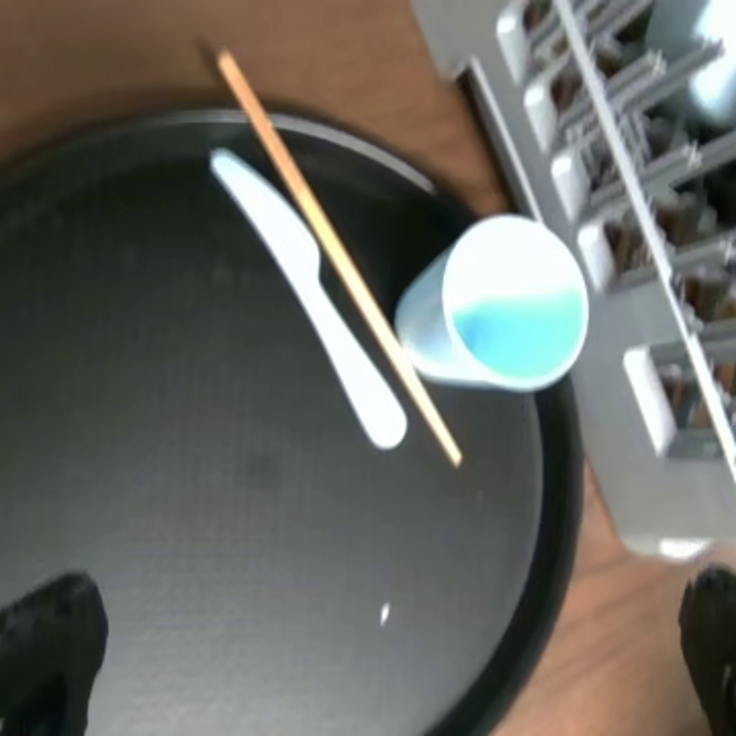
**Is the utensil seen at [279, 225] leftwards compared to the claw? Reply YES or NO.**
YES.

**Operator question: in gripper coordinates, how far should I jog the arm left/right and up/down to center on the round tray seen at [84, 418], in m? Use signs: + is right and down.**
-0.142, 0.081

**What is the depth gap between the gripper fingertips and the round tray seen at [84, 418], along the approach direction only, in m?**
0.190

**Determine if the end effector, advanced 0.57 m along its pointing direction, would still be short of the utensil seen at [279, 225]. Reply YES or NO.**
NO.

